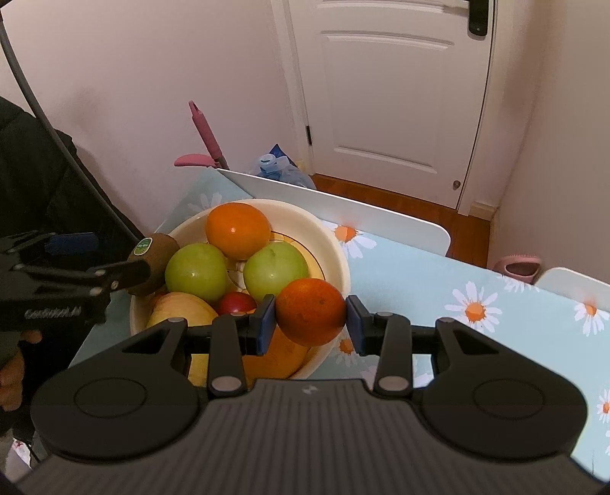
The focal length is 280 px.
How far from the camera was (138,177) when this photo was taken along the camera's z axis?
2.186 ft

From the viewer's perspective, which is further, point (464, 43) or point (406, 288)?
point (464, 43)

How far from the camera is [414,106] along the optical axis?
3.169 ft

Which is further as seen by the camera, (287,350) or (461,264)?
(461,264)

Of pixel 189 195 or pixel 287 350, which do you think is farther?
pixel 189 195

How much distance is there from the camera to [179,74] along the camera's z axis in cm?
66.5

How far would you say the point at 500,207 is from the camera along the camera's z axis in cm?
105.3

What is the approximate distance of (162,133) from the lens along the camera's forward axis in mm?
696

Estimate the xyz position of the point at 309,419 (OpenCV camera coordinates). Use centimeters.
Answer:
(0.0, 3.6, 4.6)

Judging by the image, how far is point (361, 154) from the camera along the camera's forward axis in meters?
1.279

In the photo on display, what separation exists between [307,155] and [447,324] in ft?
4.635

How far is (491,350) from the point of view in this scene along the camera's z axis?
0.211 ft

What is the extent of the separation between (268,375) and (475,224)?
1305mm

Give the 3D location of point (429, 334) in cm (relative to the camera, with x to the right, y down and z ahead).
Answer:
(4.1, 3.5, 8.7)

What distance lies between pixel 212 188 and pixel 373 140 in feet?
3.374

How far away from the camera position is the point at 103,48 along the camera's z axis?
0.426m

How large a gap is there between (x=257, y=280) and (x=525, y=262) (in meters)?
0.590

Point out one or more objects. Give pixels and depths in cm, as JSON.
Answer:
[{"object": "daisy-print tablecloth", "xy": [457, 289], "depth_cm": 22.7}, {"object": "mandarin", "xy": [310, 312], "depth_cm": 12.4}, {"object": "cream fruit bowl", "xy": [335, 243], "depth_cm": 23.8}]
